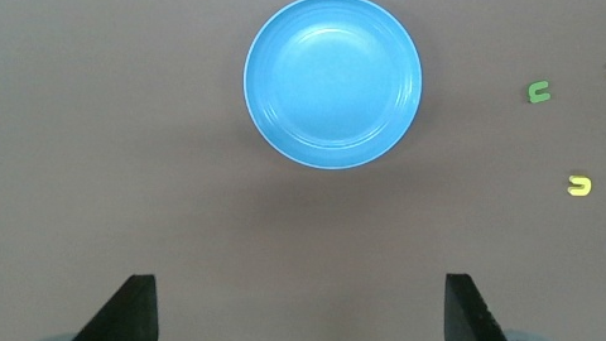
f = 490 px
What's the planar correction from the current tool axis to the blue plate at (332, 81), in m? 0.009 right, 0.048 up
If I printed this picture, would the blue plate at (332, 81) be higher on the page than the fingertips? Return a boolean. True
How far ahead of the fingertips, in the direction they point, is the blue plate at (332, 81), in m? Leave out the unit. 0.405
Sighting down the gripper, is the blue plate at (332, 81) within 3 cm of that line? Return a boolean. False
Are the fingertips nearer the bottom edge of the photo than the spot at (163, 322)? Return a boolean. False
